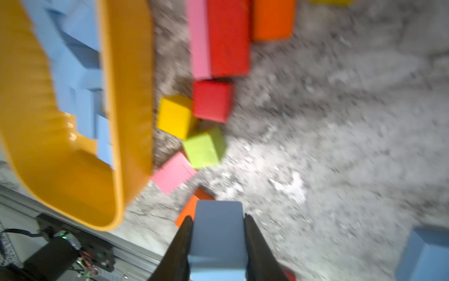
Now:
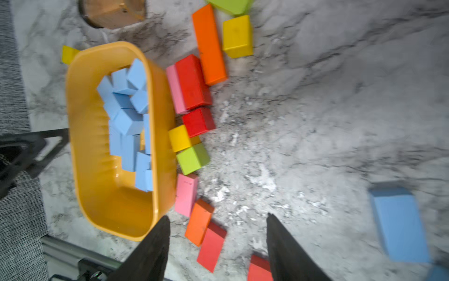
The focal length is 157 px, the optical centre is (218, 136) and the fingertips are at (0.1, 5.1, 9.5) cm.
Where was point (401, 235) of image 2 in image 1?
out of view
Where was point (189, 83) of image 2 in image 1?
[228, 30]
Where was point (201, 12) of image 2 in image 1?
out of view
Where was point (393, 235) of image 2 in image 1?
out of view
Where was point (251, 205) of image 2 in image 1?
[266, 210]
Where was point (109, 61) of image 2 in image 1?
out of view
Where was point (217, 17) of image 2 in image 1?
out of view
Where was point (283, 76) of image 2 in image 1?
[381, 62]
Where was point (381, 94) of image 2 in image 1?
out of view
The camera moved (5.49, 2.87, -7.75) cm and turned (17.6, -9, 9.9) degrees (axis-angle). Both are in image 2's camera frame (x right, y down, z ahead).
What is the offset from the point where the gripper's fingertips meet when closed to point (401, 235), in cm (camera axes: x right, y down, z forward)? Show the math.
In image 1: out of view, so can't triangulate
Depth ≈ 14.9 cm
Right of the camera ≈ 17.4 cm
Down from the camera ≈ 8.8 cm
From the fingertips = (right, down, depth) - fingertips = (17.4, 8.8, 14.9) - (0.1, 5.1, 9.5) = (17.3, 3.7, 5.4) cm
Would closing now pinch that exact spot? no
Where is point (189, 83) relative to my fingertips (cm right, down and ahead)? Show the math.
In image 1: (228, 30)
Lens distortion: small
Corrected for the turn = (228, 30) rotated by (-17.6, 9, -9.9) degrees = (238, 87)
Disparity in x = 238 - 189 = 49 px
Pixels from centre = 238 - 218 = 20 px
Depth = (focal length * move right - pixels from centre * move ahead) / disparity = (157 * 5.49 - 20 * (-7.75)) / 49 = (861.93 - (-155)) / 49 = 1016.93 / 49 = 20.8 cm
Right of the camera ≈ -3.9 cm
Down from the camera ≈ -6.5 cm
From the fingertips = (right, down, depth) - fingertips = (-3.9, -6.5, 20.8) - (0.1, 5.1, 9.5) = (-4.0, -11.6, 11.3) cm
Would closing now pinch that exact spot? no
